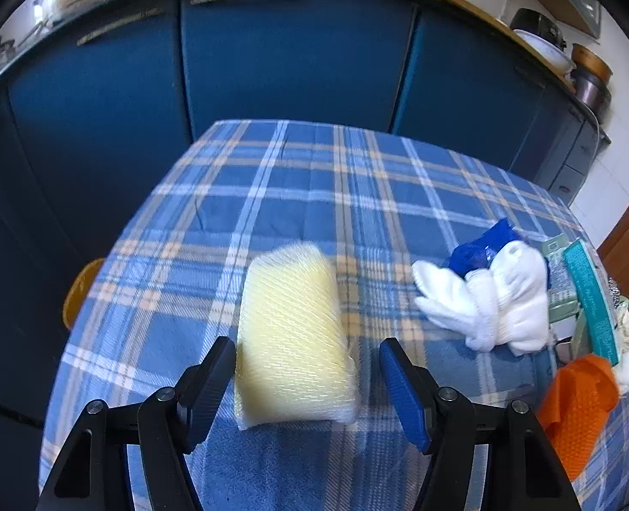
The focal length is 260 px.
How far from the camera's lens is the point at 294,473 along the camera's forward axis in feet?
0.277

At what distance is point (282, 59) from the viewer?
334 millimetres

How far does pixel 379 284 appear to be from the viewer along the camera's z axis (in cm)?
15.3

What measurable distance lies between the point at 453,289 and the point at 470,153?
0.614 meters

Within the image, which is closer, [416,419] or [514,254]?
[416,419]

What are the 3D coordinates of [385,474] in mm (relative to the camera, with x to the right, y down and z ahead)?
(33, 98, 85)

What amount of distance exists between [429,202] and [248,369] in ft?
0.641

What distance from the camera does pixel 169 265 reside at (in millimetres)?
150

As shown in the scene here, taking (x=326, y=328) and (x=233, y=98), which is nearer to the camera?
(x=326, y=328)

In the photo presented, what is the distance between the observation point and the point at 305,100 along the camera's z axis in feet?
1.316

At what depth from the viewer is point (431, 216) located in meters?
0.201

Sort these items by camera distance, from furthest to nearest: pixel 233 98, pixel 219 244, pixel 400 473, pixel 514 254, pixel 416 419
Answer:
pixel 233 98, pixel 219 244, pixel 514 254, pixel 400 473, pixel 416 419

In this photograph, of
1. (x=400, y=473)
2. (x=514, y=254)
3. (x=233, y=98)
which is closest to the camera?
(x=400, y=473)

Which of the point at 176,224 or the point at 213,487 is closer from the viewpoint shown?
the point at 213,487

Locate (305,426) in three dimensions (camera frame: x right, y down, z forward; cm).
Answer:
(-0.4, 7.6, 10.0)

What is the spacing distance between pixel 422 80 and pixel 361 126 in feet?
0.532

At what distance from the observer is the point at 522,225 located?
0.216 metres

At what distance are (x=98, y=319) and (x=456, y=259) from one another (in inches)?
9.07

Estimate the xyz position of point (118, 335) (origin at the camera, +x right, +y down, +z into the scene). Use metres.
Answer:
(-0.113, 0.044, 0.115)

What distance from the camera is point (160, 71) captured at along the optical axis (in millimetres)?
281

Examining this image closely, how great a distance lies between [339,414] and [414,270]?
0.284 feet

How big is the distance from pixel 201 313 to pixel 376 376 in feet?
0.318

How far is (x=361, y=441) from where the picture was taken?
0.314 feet
